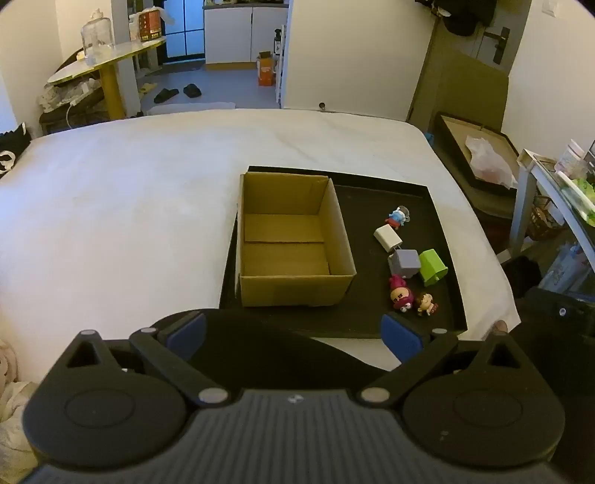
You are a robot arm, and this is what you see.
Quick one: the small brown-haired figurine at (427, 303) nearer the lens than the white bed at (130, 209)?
yes
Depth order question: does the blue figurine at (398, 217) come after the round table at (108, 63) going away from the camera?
no
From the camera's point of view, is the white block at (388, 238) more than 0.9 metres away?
no
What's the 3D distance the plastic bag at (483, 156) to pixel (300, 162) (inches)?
23.6 inches
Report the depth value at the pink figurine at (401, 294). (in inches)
16.4 inches
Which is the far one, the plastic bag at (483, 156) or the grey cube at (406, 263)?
the plastic bag
